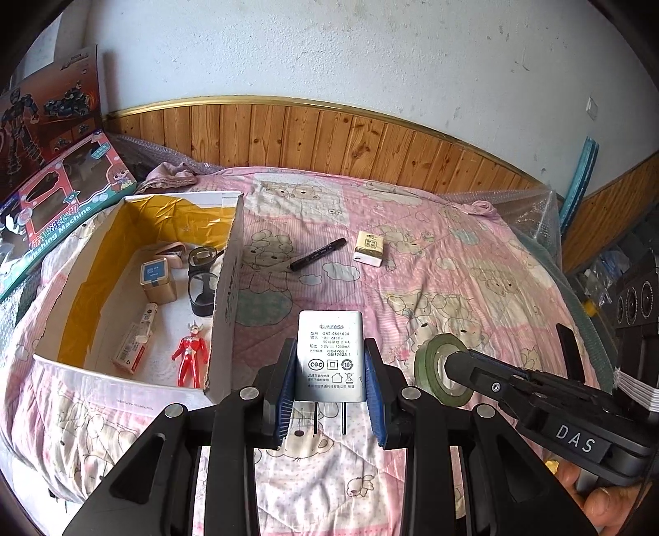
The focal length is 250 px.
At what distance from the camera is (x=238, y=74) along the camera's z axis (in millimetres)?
466

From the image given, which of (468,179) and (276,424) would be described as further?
(468,179)

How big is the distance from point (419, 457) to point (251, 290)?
0.37m

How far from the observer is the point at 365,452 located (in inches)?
9.57

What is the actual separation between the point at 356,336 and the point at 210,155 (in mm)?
738

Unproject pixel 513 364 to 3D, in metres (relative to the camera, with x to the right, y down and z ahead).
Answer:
(0.343, 0.157, 0.362)

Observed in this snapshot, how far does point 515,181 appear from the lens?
0.72m

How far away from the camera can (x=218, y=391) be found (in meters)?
0.19

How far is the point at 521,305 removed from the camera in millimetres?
481

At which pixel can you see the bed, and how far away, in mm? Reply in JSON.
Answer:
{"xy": [473, 264], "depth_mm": 558}

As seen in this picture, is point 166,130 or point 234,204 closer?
point 234,204

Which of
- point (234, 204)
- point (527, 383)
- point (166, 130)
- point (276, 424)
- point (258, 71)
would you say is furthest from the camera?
point (166, 130)

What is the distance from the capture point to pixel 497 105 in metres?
0.53

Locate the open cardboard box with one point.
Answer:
(224, 297)

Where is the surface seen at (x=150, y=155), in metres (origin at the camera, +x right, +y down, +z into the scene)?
(-0.537, -0.373, 0.551)

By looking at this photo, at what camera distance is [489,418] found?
6.0cm

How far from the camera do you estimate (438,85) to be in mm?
510

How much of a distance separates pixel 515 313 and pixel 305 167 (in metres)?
0.68

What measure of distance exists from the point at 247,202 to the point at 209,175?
0.21 m
